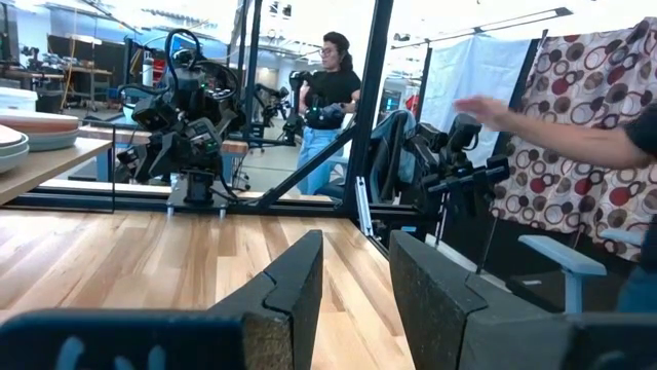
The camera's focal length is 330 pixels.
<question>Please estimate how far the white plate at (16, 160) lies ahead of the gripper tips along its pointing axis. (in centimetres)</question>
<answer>25.1 centimetres or so.</answer>
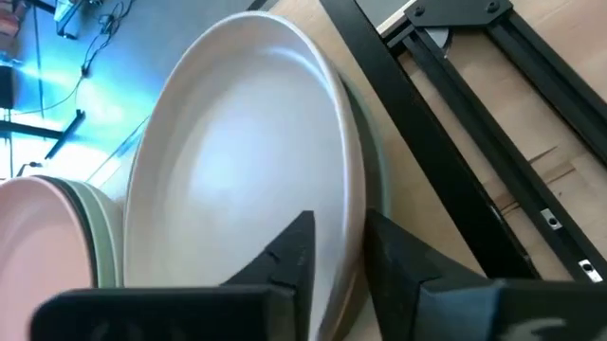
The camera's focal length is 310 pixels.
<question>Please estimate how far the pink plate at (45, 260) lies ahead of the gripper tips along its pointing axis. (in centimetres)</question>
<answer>10.8 centimetres or so.</answer>
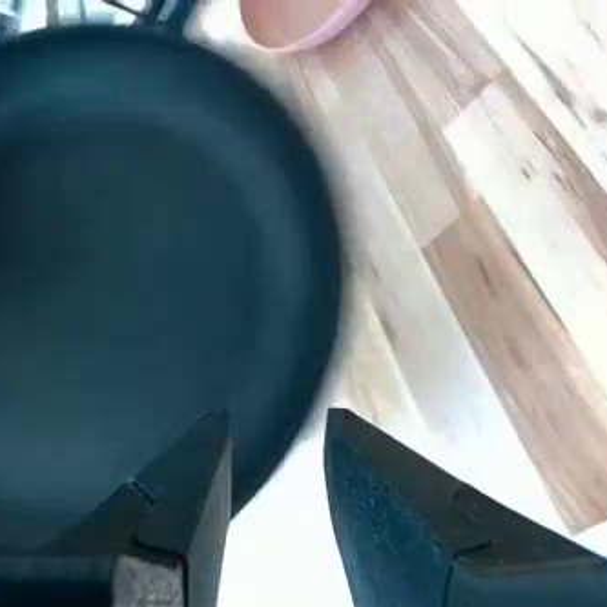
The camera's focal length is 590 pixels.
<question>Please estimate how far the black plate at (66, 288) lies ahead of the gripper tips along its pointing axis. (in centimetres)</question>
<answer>11.7 centimetres or so.</answer>
